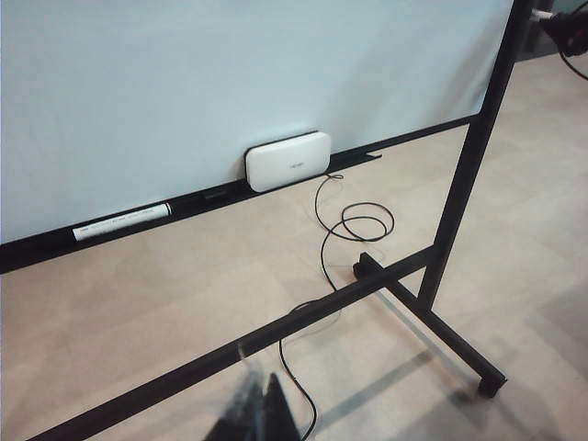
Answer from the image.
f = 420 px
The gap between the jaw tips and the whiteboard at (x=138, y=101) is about 421 mm.
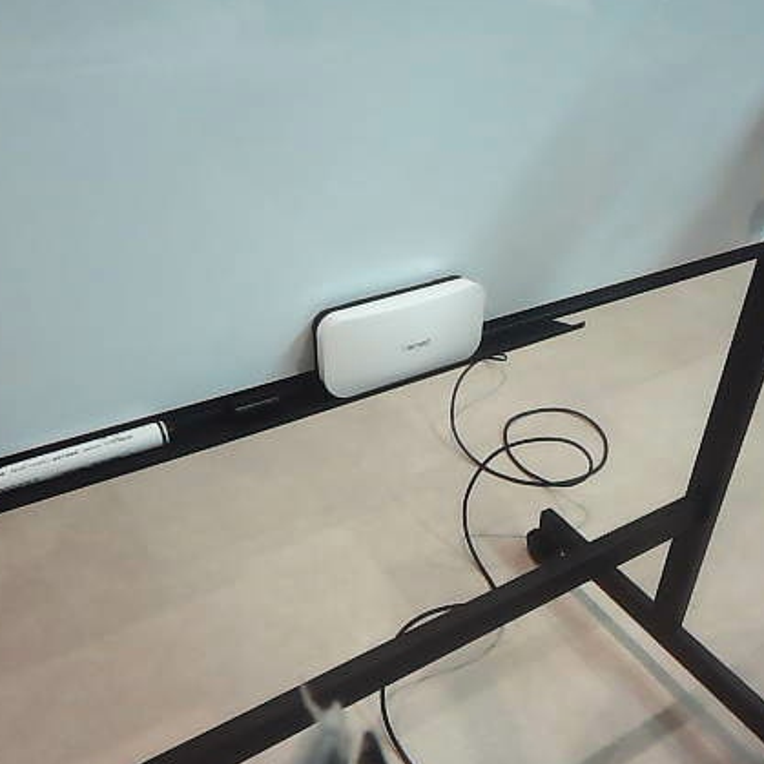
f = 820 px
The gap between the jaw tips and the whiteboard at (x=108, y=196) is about 415 mm.
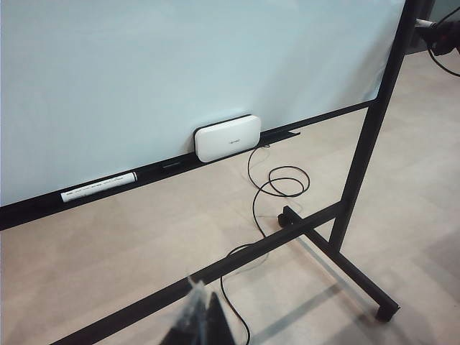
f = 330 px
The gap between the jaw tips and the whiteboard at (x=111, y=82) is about 413 mm.
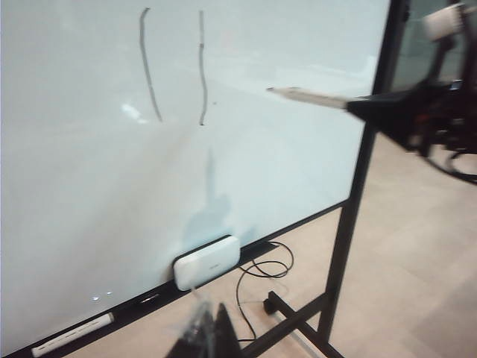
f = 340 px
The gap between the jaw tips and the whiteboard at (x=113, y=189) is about 396 mm.
